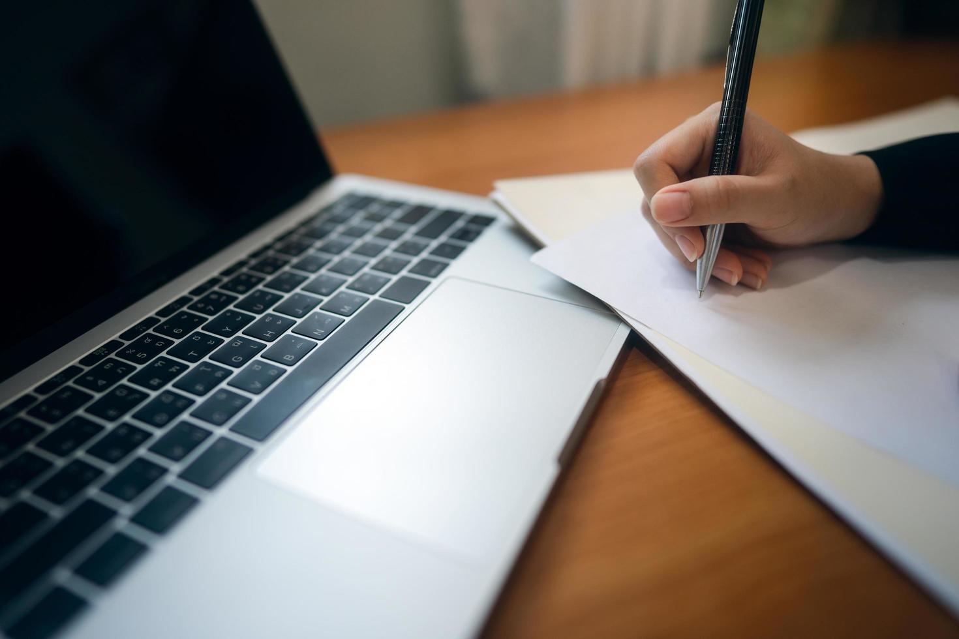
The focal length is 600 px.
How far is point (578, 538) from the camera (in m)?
0.176
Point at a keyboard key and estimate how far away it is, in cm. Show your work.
Pixel: (314, 371)
Opposite edges: (242, 434), (395, 304)
Apparent size = √((395 - 242)² + (434 - 304)²) = 201 px
Real size ≈ 7.2 cm
Depth = focal length × real size / apparent size = 600 × 7.2 / 201 = 21.5 cm
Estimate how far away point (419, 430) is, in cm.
19.2
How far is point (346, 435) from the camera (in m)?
0.193
